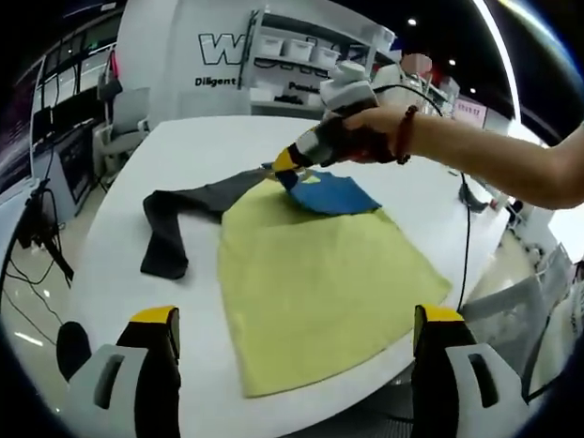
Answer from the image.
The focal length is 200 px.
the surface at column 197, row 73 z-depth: 5.8 ft
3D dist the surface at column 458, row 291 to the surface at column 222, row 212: 1.5 ft
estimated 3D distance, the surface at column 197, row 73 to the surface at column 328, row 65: 5.3 ft
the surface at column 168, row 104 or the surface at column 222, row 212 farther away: the surface at column 168, row 104
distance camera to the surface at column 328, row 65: 6.1 ft
